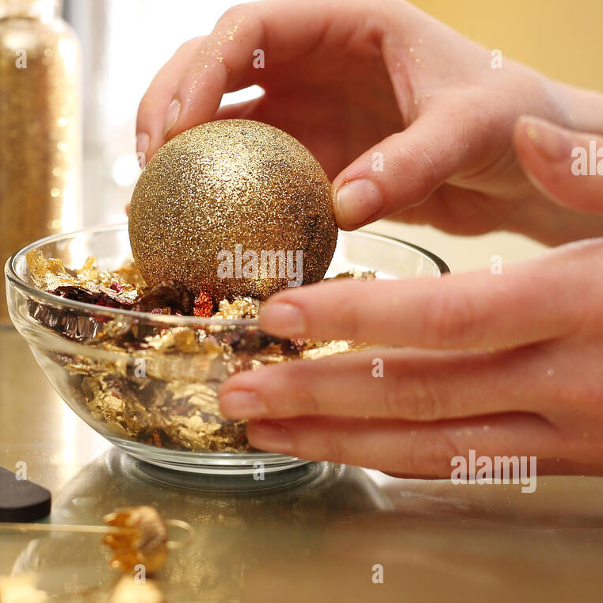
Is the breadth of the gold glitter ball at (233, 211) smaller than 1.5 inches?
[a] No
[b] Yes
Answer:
a
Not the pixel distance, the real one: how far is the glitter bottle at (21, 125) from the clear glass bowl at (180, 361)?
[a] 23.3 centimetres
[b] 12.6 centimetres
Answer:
a
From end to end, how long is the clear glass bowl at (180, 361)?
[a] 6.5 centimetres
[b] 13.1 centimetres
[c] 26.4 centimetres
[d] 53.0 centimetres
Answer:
b
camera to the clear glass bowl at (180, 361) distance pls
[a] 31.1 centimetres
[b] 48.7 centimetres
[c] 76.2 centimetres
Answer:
b
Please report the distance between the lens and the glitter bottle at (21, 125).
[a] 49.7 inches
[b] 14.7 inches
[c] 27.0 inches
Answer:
c
